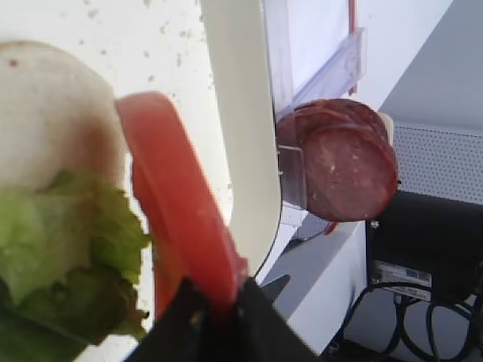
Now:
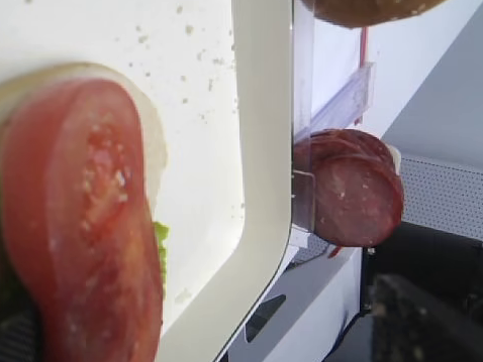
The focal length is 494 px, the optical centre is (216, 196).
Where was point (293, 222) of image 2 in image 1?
[284, 199]
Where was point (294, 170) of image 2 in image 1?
[279, 146]
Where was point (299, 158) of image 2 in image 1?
[285, 133]
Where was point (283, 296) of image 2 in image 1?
[287, 277]
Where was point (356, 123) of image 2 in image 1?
[350, 93]
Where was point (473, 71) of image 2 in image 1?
[476, 32]
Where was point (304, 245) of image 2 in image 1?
[298, 223]
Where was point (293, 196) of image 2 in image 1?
[281, 172]
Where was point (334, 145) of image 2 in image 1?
[321, 116]
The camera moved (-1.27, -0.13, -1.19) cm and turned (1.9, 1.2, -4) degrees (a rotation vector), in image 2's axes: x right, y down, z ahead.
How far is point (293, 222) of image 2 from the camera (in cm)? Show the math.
Same point in image 1: (284, 199)
Lens distortion: small
Corrected for the turn = (284, 199) rotated by (-1.9, -1.2, 4) degrees = (273, 220)
Parallax in x = 273 - 293 = -20 px
Pixels from centre = 273 - 216 = 57 px
Depth = (focal length · move right - pixels from centre · move ahead) / parallax = (494 · (-1.27) - 57 · (-1.19)) / (-20) = (-627.38 - (-67.83)) / (-20) = -559.55 / (-20) = 28.0 cm
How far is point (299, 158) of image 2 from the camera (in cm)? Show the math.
Same point in image 1: (285, 133)
Lens distortion: small
Corrected for the turn = (285, 133) rotated by (-1.9, -1.2, 4) degrees = (278, 154)
Parallax in x = 278 - 299 = -21 px
Pixels from centre = 278 - 216 = 62 px
Depth = (focal length · move right - pixels from centre · move ahead) / parallax = (494 · (-1.27) - 62 · (-1.19)) / (-21) = (-627.38 - (-73.78)) / (-21) = -553.6 / (-21) = 26.4 cm
